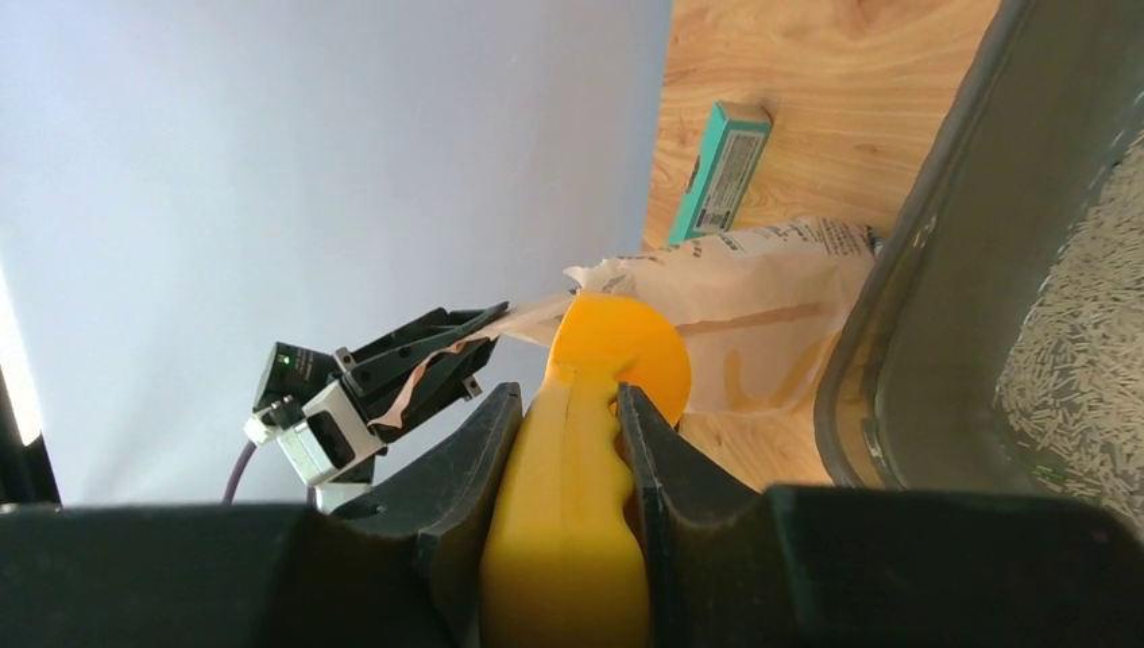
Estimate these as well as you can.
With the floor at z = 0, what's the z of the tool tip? 27 centimeters
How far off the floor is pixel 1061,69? 5 centimeters
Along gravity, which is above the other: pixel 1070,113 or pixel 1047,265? pixel 1070,113
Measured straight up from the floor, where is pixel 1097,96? 2 centimeters
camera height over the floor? 30 centimeters
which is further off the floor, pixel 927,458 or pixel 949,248 pixel 949,248
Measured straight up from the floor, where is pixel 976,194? 6 centimeters
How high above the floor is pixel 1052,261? 0 centimeters
